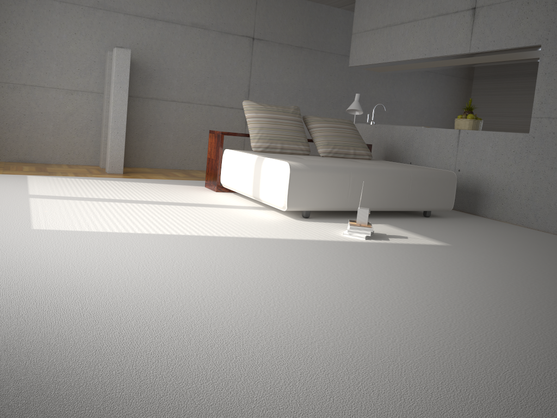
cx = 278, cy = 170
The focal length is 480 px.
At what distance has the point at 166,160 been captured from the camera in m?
7.78

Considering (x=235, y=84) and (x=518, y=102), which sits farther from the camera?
(x=518, y=102)

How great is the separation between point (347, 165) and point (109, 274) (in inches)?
110

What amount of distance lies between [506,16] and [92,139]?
5.81 meters

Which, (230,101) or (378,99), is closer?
(230,101)

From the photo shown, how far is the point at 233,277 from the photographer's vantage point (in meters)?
2.57

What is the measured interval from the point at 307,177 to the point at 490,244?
1.66 m

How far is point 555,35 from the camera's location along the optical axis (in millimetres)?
5005

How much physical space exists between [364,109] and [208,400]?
28.0 ft

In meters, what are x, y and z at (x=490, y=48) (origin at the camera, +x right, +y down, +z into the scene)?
(2.51, -1.45, 5.70)

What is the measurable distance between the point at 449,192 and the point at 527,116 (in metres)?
5.58

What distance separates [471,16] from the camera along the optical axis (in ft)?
19.5

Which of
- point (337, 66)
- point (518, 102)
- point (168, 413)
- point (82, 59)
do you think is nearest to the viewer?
point (168, 413)

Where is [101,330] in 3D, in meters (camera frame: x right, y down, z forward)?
(-0.66, 0.60, 1.80)

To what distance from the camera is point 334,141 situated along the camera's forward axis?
19.5ft

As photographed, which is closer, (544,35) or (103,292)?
(103,292)

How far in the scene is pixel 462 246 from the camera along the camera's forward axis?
12.8 feet

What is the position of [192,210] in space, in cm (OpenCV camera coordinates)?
(-79, 36, 438)

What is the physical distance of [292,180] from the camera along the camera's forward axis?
429 cm

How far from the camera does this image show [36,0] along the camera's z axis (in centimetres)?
665

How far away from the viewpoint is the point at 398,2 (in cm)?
713

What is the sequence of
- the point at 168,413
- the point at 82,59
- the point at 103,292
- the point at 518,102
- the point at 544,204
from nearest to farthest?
the point at 168,413 → the point at 103,292 → the point at 544,204 → the point at 82,59 → the point at 518,102

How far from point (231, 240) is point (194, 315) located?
1.37m
